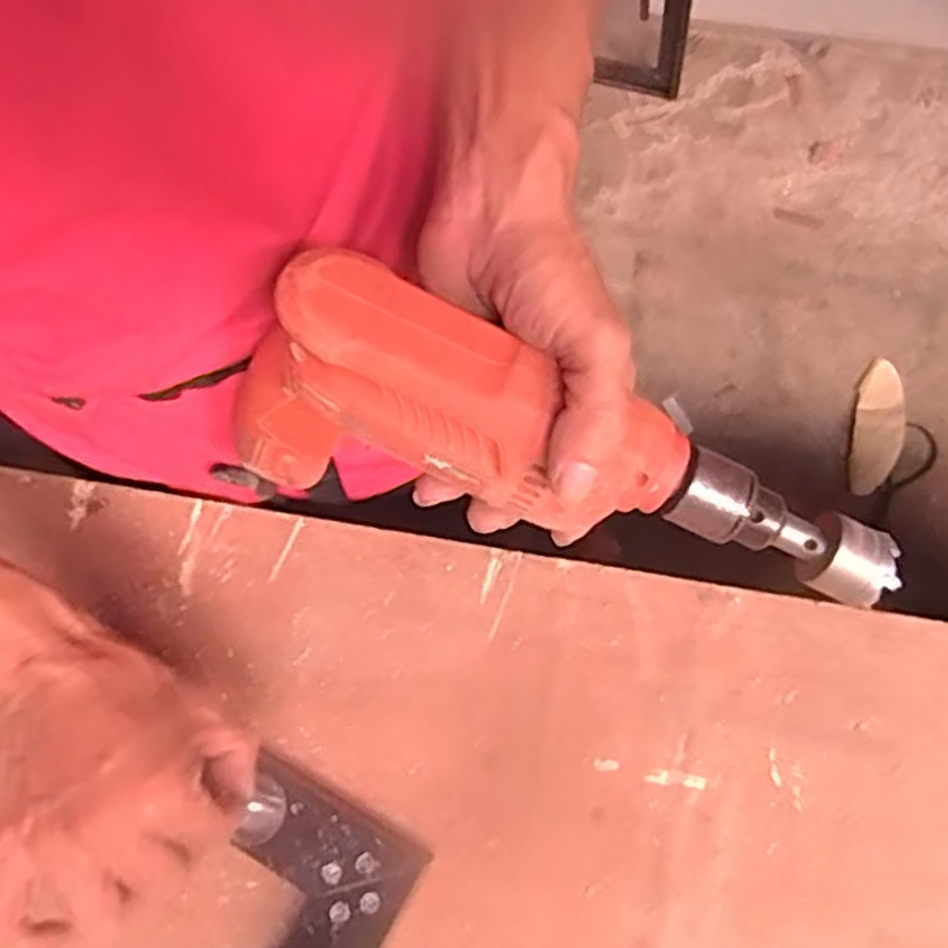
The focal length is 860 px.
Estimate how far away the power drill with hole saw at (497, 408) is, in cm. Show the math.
Edge pixels: (236, 412), (896, 546)
Physical size ~ 30.1 cm
Apparent size = sqrt((896 - 236)**2 + (546 - 412)**2) = 673 px
Distance = focal length * physical size / apparent size = 860 * 30.1 / 673 = 38.5 cm
